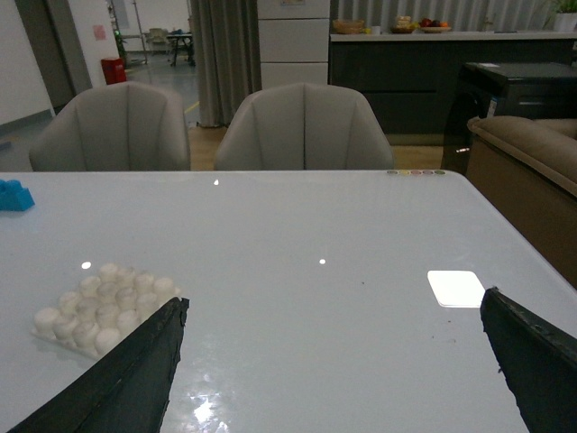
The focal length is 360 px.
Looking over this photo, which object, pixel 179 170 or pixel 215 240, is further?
pixel 179 170

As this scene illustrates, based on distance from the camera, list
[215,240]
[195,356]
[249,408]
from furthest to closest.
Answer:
1. [215,240]
2. [195,356]
3. [249,408]

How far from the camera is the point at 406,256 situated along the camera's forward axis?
1.867ft

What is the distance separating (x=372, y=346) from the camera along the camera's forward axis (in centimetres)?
41.3

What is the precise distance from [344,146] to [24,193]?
758 millimetres

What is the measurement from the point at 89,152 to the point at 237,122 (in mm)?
444

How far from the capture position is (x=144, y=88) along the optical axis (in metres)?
1.009

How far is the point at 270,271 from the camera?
54.0cm

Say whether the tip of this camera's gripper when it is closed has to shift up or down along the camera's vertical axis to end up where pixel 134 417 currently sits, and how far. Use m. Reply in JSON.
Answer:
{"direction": "down", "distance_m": 0.019}

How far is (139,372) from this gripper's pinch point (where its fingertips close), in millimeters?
48

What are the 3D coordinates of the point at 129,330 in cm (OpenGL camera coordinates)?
(-18.0, -12.4, -40.3)

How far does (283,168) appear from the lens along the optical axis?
3.300 feet

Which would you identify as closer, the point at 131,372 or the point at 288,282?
the point at 131,372

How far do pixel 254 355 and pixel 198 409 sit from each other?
8.1cm

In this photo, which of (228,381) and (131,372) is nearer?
(131,372)

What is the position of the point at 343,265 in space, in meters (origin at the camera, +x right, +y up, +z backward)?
(0.083, -0.069, -0.552)

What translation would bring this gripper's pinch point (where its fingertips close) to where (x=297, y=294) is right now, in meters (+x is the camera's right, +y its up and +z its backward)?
(0.005, -0.079, -0.394)

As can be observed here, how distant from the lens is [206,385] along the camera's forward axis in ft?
1.211

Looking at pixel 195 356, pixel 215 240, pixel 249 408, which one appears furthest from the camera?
pixel 215 240

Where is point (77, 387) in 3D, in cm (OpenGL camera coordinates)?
(-4.0, -3.2, -6.8)

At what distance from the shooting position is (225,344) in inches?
16.42

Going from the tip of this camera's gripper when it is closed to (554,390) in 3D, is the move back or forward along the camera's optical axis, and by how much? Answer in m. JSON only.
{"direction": "back", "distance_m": 0.026}

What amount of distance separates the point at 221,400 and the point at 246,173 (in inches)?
23.79

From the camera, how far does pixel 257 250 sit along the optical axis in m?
0.591

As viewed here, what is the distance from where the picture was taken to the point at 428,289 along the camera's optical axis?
1.642 ft

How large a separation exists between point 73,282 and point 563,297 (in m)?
0.686

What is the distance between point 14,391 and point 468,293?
1.797 feet
